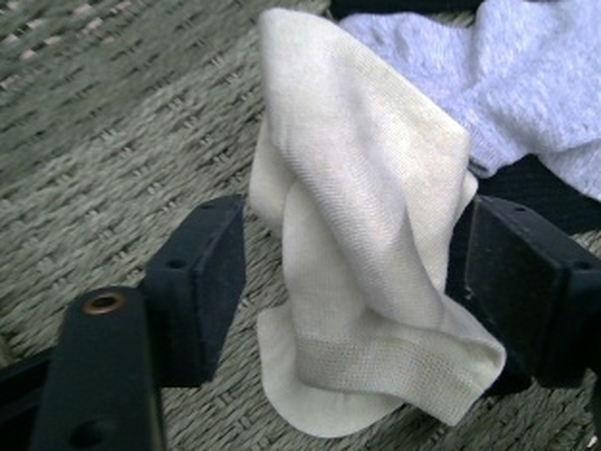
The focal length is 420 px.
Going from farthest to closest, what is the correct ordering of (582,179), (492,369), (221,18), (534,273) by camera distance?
(221,18) > (582,179) > (492,369) > (534,273)

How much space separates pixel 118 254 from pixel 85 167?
39 millimetres

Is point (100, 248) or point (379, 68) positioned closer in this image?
point (379, 68)

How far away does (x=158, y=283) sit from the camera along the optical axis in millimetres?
75

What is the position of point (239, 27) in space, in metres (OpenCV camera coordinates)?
(-0.027, -0.087, 0.185)

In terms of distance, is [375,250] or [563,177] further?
[563,177]

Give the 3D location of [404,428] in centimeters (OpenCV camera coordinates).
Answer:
(4.1, 8.1, 16.2)

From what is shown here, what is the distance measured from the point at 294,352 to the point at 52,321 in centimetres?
9.8

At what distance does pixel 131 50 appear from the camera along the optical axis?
0.605ft

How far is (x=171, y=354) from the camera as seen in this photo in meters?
0.078

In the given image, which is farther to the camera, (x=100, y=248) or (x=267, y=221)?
(x=100, y=248)

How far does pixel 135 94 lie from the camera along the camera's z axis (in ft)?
0.596

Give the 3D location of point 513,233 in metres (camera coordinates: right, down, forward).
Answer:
(0.044, 0.002, 0.083)

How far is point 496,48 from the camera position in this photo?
16.4 cm

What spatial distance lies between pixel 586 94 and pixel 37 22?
8.30 inches

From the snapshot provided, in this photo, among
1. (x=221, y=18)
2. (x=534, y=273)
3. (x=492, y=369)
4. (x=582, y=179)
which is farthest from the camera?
(x=221, y=18)

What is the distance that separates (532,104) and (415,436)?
136 millimetres

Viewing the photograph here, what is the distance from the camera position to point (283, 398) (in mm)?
154

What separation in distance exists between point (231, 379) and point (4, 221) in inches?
4.37

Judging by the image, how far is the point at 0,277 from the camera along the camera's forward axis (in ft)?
0.567

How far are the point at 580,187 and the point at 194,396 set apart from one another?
17.4cm

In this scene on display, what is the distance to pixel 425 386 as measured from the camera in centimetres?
13.6

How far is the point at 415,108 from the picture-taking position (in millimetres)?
113
